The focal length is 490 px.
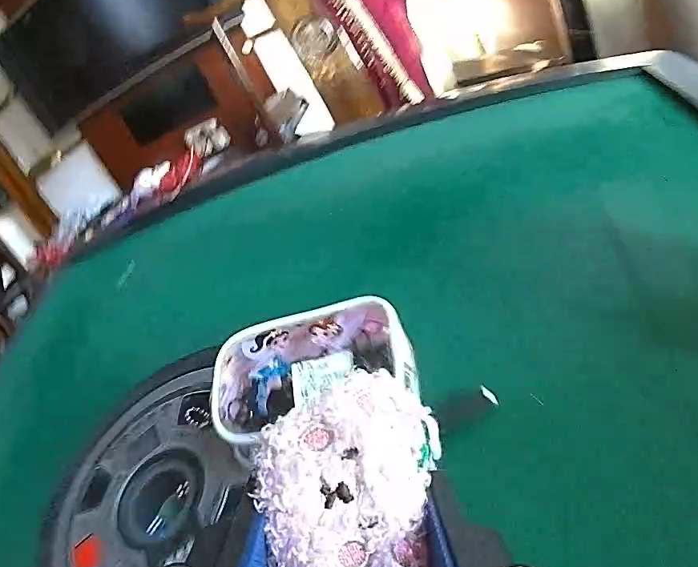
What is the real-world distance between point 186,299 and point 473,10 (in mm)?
1819

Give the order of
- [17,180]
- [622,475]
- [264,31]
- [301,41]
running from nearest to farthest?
[622,475], [301,41], [264,31], [17,180]

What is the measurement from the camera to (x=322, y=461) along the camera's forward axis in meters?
0.094

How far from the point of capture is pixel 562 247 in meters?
0.268

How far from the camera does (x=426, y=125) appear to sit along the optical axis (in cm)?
48.2

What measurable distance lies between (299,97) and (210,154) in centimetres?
55.4

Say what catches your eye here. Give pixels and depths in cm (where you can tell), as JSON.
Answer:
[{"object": "fluffy pink pouch", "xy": [343, 501], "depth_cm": 8.9}, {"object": "white cartoon-printed case", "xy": [311, 361]}, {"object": "green felt table", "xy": [651, 477], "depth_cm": 15.1}]

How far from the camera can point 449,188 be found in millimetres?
367

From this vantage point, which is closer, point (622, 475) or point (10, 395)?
point (622, 475)

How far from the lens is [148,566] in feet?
0.687

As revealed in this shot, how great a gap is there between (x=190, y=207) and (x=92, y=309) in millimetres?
173

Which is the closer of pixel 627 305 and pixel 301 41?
pixel 627 305

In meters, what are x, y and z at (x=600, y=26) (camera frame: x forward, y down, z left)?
(1.362, -0.907, -0.836)

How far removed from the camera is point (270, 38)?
196.3cm

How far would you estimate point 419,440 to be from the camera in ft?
0.318

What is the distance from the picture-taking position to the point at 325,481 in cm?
9.2

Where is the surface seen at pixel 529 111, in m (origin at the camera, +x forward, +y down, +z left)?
(0.426, -0.166, -0.167)

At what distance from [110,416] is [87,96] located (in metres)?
2.281
